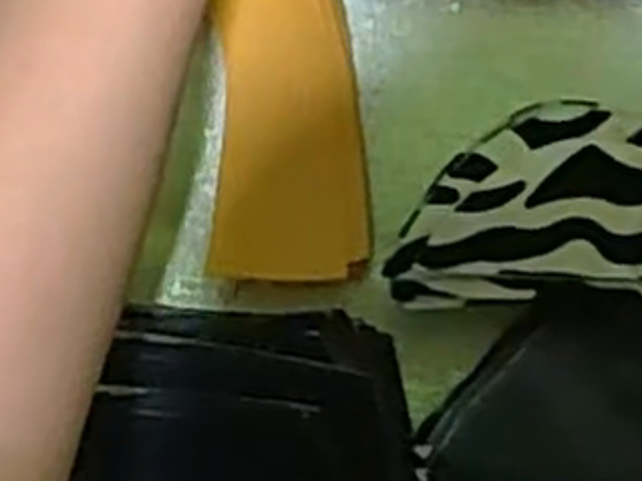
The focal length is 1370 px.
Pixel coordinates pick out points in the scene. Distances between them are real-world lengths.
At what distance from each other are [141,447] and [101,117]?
0.190m

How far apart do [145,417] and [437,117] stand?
152 millimetres

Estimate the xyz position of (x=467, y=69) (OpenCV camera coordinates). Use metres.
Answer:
(0.054, -0.062, 0.504)

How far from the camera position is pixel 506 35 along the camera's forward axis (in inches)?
19.75

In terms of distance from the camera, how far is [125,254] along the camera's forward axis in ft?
1.138

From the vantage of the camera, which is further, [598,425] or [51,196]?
[598,425]

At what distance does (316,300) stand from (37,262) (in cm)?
18.1

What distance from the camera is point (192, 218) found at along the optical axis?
0.508 metres

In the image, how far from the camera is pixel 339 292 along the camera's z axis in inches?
19.68

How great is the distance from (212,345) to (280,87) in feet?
0.309

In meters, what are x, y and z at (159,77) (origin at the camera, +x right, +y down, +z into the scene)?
(-0.040, -0.040, 0.346)

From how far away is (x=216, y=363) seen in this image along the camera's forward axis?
1.613 ft

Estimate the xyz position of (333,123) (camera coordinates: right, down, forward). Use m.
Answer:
(0.004, -0.040, 0.482)

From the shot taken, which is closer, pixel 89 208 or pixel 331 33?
pixel 89 208

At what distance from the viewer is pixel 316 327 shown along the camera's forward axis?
1.602 feet

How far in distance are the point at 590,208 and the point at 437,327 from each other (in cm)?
10.3

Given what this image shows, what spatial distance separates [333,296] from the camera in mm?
496

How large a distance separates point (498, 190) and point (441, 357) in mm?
102

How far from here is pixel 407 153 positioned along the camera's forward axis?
20.04 inches

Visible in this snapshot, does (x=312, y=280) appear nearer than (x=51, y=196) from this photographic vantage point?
No

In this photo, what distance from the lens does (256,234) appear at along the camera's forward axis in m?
0.482
